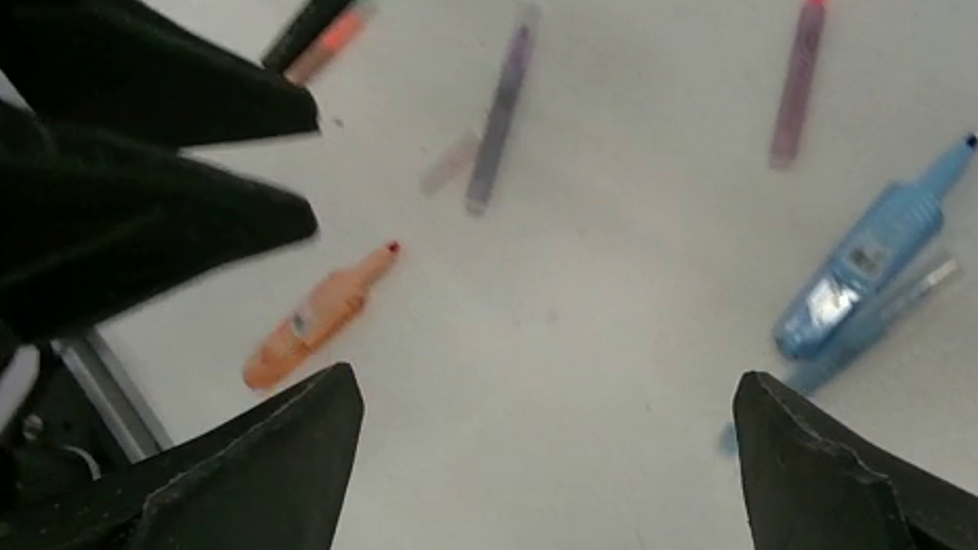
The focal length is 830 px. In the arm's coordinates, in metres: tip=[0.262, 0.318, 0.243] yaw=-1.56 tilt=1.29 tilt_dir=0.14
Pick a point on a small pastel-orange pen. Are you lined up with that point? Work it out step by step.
Small pastel-orange pen: pixel (317, 320)
Spot straight below the gripper: (789, 517)
Error right in the picture ≈ -0.246 m
Error up in the picture ≈ 0.116 m
Picture right, in the arm's axes = (cos(yaw), sin(yaw)) = (cos(-1.56), sin(-1.56)) = (0.011, -1.000)
Picture up, in the arm's axes = (-sin(yaw), cos(yaw)) = (1.000, 0.011)
Move = error right × picture right + error up × picture up = -0.246 × (0.011, -1.000) + 0.116 × (1.000, 0.011) = (0.113, 0.247) m
New position = tip + move = (0.262, 0.318) + (0.113, 0.247) = (0.375, 0.565) m
Distance to move = √(0.113² + 0.247²) = 0.272 m
Lined up (within 0.02 m)? 0.272 ≥ 0.02, so no
